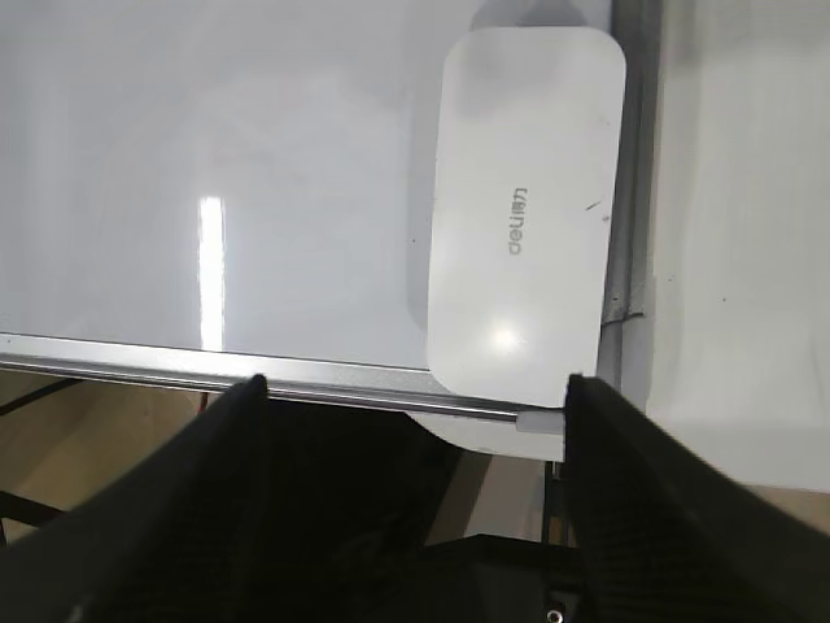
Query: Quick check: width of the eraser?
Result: Roughly 2.4 in
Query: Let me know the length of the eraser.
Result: Roughly 5.3 in
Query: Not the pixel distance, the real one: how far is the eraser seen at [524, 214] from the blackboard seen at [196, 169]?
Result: Roughly 6.2 in
